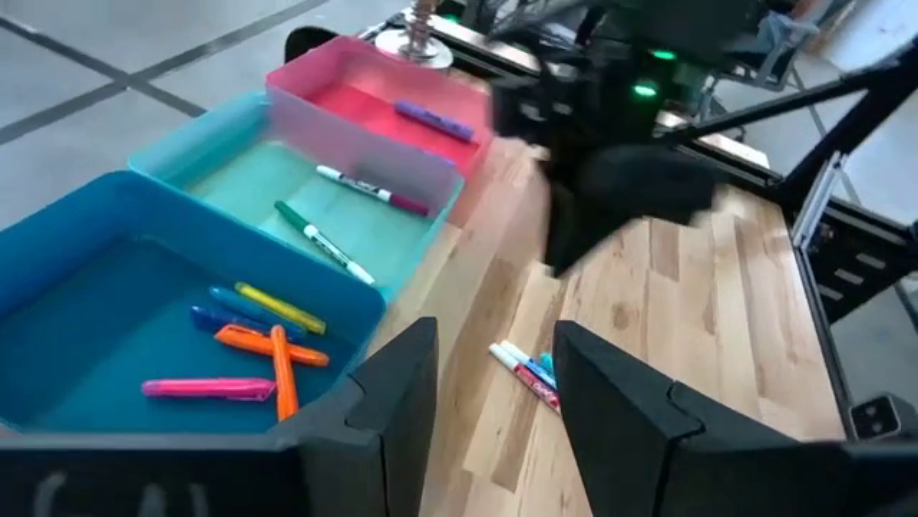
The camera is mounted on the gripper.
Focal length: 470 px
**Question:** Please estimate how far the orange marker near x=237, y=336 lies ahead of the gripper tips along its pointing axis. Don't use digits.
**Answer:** Twenty-two centimetres.

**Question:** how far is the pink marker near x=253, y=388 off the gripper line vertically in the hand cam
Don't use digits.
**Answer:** Down fifteen centimetres.

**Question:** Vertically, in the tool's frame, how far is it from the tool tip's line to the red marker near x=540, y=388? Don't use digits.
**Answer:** Down nineteen centimetres.

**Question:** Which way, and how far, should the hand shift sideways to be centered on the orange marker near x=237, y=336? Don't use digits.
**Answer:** Left nineteen centimetres.

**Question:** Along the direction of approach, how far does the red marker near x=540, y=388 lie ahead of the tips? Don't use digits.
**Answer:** Twenty-five centimetres.

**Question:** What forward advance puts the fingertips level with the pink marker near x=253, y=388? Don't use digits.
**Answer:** Nineteen centimetres.

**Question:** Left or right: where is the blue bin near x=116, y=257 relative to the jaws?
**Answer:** Left.

